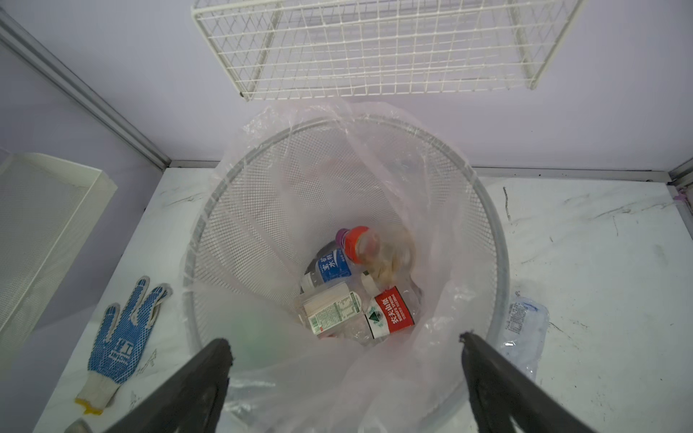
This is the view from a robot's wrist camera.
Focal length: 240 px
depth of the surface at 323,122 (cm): 26.1
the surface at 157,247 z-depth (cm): 55.6
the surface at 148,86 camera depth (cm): 47.9
